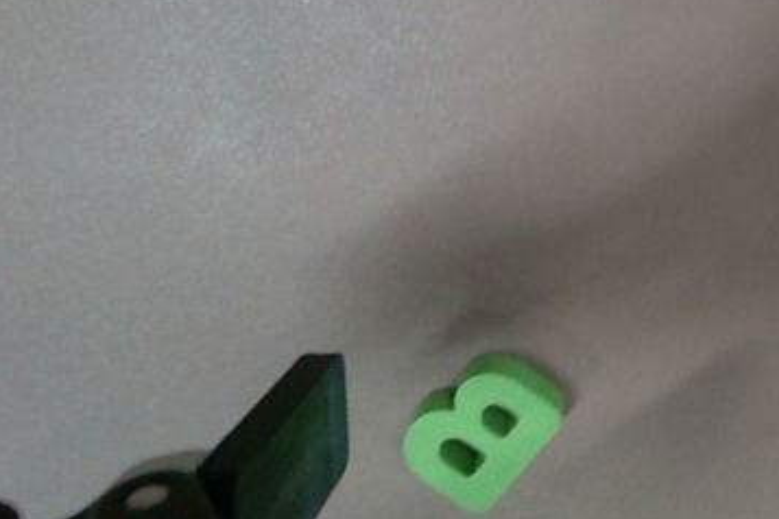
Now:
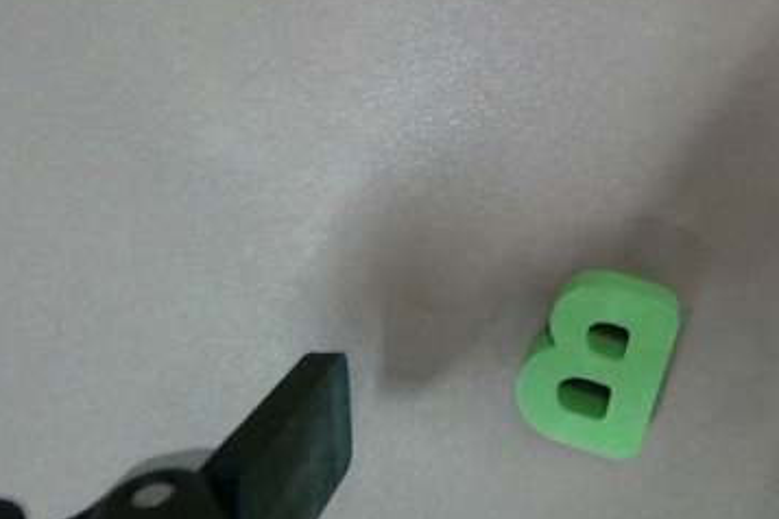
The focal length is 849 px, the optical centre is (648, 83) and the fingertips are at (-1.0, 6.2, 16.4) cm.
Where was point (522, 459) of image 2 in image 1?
[390, 486]
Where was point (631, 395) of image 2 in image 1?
[500, 467]
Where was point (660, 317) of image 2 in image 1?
[546, 415]
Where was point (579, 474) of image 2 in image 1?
[432, 511]
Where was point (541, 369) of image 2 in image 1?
[434, 424]
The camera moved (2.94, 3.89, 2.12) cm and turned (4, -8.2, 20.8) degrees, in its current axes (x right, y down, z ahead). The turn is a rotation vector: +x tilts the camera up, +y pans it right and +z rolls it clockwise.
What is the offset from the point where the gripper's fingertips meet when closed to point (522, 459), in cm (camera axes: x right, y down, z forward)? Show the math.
Same point in image 1: (390, 486)
Lens distortion: small
Without the rotation = (390, 486) rotated by (-4, 8.2, -20.8) degrees = (679, 597)
Parallax in x = 679 - 522 = 157 px
Pixels from centre = 679 - 648 = 31 px
Depth = (focal length * move right - pixels from centre * move ahead) / parallax = (849 * 2.94 - 31 * 2.12) / 157 = (2496.06 - 65.72) / 157 = 2430.34 / 157 = 15.5 cm
Right of the camera = (x - centre x) * depth / focal length = (522 - 648) * 15.5 / 849 = -2.3 cm
Down from the camera = (y - centre y) * depth / focal length = (459 - 83) * 15.5 / 849 = 6.9 cm
From the fingertips = (right, down, depth) - fingertips = (-2.3, 6.9, 15.5) - (-1.0, 6.2, 16.4) = (-1.3, 0.7, -0.9) cm
Between the fingers? yes
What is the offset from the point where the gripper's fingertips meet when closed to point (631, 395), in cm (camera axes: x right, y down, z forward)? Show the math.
Same point in image 1: (500, 467)
Lens distortion: small
Without the rotation = (500, 467) rotated by (-4, 8.2, -20.8) degrees = (778, 545)
Parallax in y = 545 - 395 = 150 px
Pixels from centre = 545 - 83 = 462 px
Depth = (focal length * move down - pixels from centre * move ahead) / parallax = (849 * 3.89 - 462 * 2.12) / 150 = (3302.61 - 979.44) / 150 = 2323.17 / 150 = 15.5 cm
Right of the camera = (x - centre x) * depth / focal length = (631 - 648) * 15.5 / 849 = -0.3 cm
Down from the camera = (y - centre y) * depth / focal length = (395 - 83) * 15.5 / 849 = 5.7 cm
From the fingertips = (right, down, depth) - fingertips = (-0.3, 5.7, 15.5) - (-1.0, 6.2, 16.4) = (0.7, -0.5, -0.9) cm
Between the fingers? yes
